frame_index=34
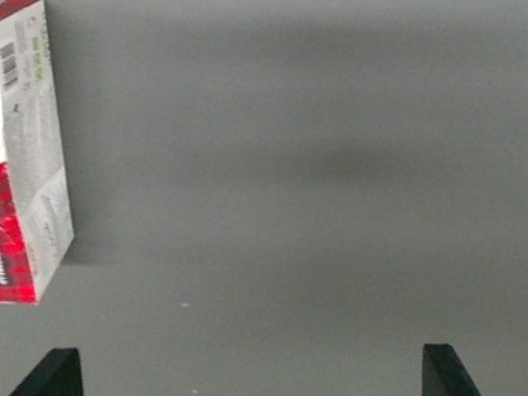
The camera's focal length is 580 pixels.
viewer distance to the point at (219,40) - 46 cm
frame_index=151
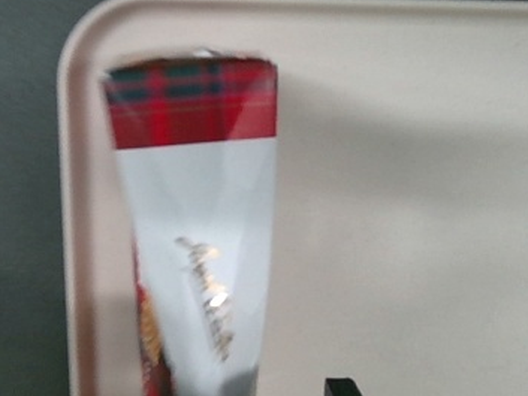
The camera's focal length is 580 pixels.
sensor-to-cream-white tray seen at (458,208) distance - 26 cm
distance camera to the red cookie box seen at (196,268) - 15 cm
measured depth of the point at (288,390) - 27 cm
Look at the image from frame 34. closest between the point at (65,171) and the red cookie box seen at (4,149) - The red cookie box seen at (4,149)
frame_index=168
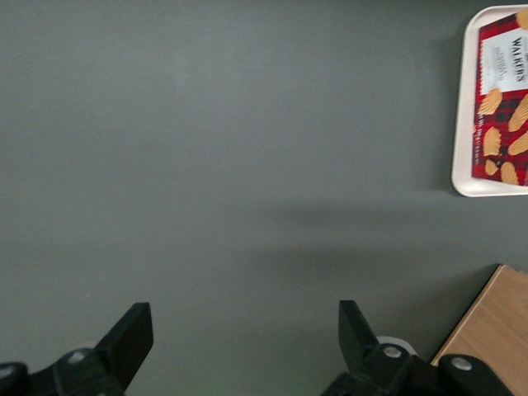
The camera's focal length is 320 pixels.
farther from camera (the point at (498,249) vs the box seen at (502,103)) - The point at (498,249)
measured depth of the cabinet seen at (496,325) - 49 cm
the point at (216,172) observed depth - 50 cm
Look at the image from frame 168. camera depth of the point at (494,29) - 43 cm
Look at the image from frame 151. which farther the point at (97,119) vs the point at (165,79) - The point at (97,119)
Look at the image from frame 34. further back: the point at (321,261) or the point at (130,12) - The point at (321,261)
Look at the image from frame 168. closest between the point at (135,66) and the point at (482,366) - The point at (482,366)
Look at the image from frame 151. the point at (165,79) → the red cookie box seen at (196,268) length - 5 cm
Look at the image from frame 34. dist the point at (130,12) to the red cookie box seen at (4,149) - 14 cm
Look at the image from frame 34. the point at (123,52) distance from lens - 47 cm
